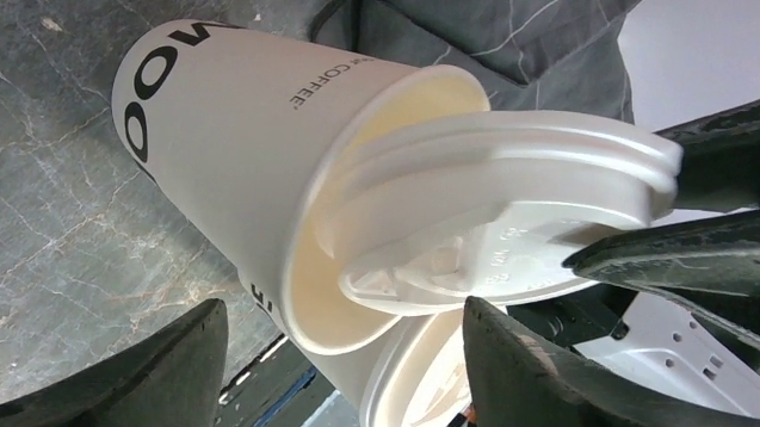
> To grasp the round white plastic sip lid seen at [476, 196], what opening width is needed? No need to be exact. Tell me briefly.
My estimate is 8 cm.
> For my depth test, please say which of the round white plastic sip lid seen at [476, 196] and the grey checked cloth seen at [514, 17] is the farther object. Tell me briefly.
The grey checked cloth is further.
